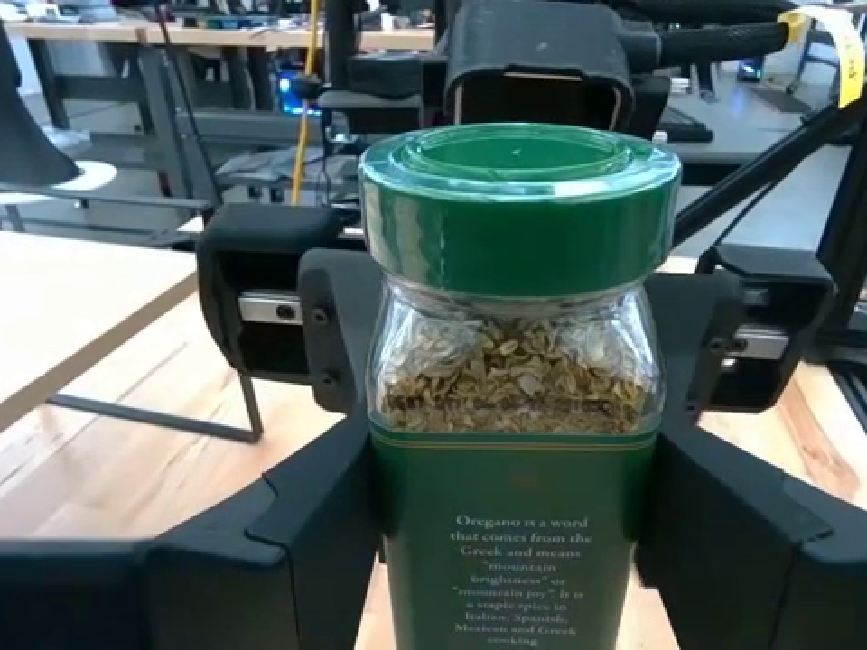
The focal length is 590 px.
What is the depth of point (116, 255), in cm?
35.8
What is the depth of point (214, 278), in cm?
17.0
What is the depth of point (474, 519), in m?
0.084
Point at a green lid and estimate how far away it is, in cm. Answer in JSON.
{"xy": [515, 208], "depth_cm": 6.3}
